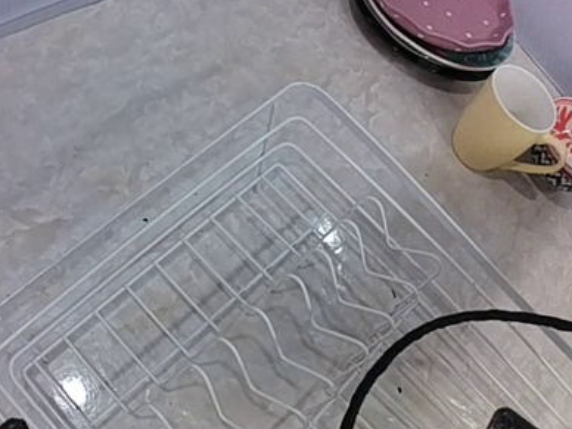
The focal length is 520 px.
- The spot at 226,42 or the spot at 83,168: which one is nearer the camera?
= spot at 83,168
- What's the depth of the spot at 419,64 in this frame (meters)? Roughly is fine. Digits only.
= 0.56
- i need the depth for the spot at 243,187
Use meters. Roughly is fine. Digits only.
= 0.46
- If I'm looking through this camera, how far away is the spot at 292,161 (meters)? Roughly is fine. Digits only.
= 0.49
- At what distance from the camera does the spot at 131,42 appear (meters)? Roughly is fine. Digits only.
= 0.50
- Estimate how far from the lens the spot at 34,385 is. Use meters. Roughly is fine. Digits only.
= 0.35
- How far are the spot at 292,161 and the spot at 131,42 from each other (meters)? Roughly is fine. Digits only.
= 0.21
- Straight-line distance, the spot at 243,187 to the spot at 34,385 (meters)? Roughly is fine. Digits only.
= 0.24
